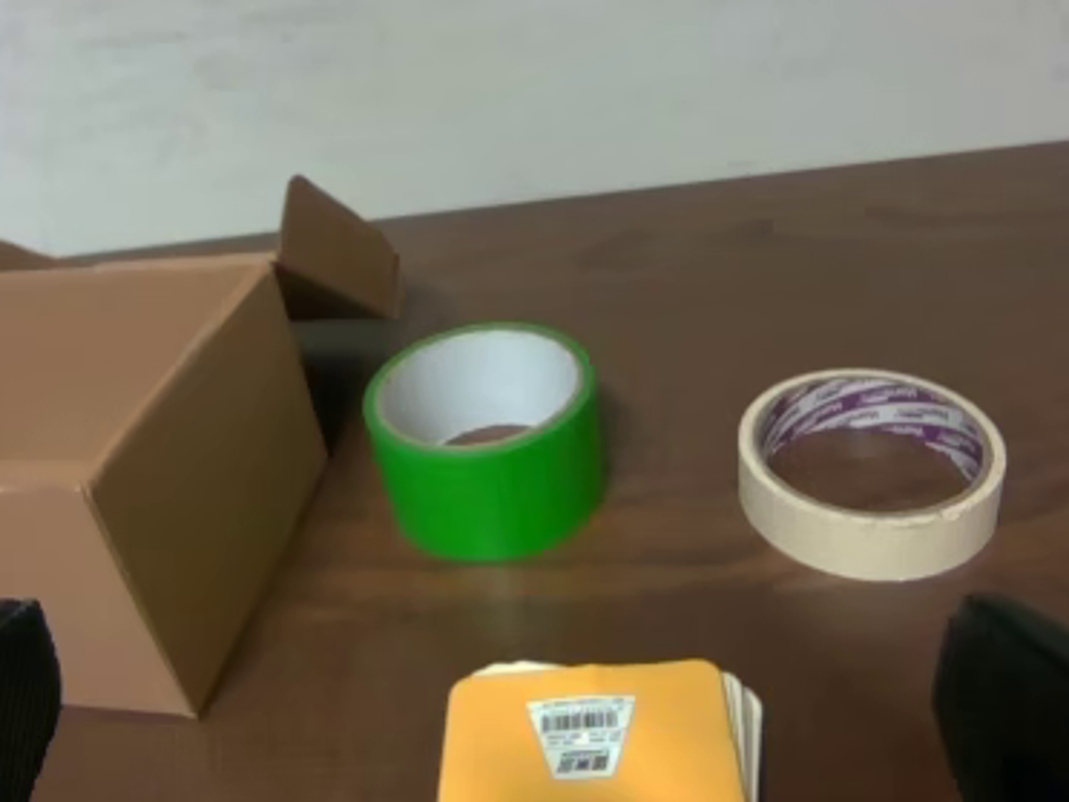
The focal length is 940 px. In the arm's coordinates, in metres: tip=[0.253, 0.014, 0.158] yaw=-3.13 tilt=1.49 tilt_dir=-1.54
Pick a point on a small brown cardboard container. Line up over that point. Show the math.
Small brown cardboard container: pixel (27, 432)
Spot straight below the gripper: below the image
Gap right in the image ≈ -0.249 m
Gap up in the image ≈ 0.292 m
Image right, in the arm's axes = (cos(yaw), sin(yaw)) = (cos(-3.13), sin(-3.13)) = (-1.000, -0.012)
Image up, in the arm's axes = (-sin(yaw), cos(yaw)) = (0.012, -1.000)
Move = gap right × image right + gap up × image up = -0.249 × (-1.000, -0.012) + 0.292 × (0.012, -1.000) = (0.253, -0.289) m
Target = tip + move = (0.253, 0.014) + (0.253, -0.289) = (0.506, -0.275) m
Length of the move = √(0.253² + (-0.289)²) = 0.384 m
Lined up before moving (within 0.02 m)? 0.384 ≥ 0.02, so no
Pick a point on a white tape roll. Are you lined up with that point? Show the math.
White tape roll: pixel (883, 547)
Spot straight below the gripper: below the image
Gap right in the image ≈ 0.102 m
Gap up in the image ≈ 0.165 m
Image right, in the arm's axes = (cos(yaw), sin(yaw)) = (cos(-3.13), sin(-3.13)) = (-1.000, -0.012)
Image up, in the arm's axes = (-sin(yaw), cos(yaw)) = (0.012, -1.000)
Move = gap right × image right + gap up × image up = 0.102 × (-1.000, -0.012) + 0.165 × (0.012, -1.000) = (-0.100, -0.166) m
Target = tip + move = (0.253, 0.014) + (-0.100, -0.166) = (0.153, -0.152) m
Length of the move = √((-0.100)² + (-0.166)²) = 0.194 m
Lined up (within 0.02 m)? 0.194 ≥ 0.02, so no
